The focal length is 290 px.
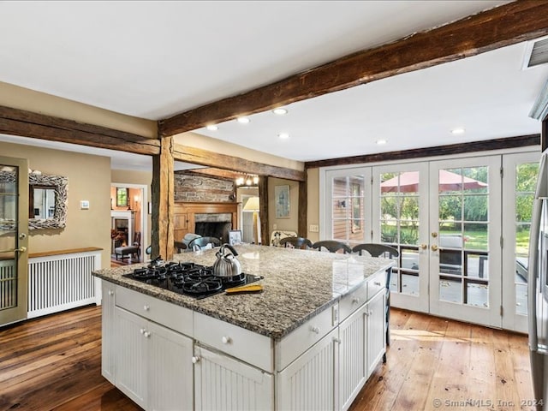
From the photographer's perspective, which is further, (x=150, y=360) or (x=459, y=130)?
(x=459, y=130)

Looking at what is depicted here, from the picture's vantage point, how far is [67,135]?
7.25 feet

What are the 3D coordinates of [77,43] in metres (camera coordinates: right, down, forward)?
(-1.02, -0.84, 1.49)

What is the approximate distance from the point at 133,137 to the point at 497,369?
12.7 ft

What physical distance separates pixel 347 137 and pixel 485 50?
205cm

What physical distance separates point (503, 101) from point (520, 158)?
1499mm

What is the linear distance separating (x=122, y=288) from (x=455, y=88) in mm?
2726

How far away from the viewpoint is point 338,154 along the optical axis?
4.33 metres

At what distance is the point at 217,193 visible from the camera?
747cm

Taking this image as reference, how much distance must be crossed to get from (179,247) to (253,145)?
7.08ft

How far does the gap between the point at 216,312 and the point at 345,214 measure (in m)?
3.52

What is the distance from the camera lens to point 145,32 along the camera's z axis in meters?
1.39

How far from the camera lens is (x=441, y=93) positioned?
2084 mm

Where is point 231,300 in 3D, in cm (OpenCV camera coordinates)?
(-24, 54, 161)

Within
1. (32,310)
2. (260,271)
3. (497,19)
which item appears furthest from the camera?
(32,310)

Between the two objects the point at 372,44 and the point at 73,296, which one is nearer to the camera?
the point at 372,44

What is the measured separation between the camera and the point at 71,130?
7.30 feet

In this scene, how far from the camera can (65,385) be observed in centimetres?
229

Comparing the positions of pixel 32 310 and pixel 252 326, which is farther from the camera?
pixel 32 310

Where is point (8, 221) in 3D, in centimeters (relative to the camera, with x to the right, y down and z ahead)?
(-307, 18, 331)

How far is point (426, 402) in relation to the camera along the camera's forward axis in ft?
6.97

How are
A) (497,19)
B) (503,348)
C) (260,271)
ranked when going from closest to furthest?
(497,19) → (260,271) → (503,348)

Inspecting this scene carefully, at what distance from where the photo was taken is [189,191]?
671 centimetres
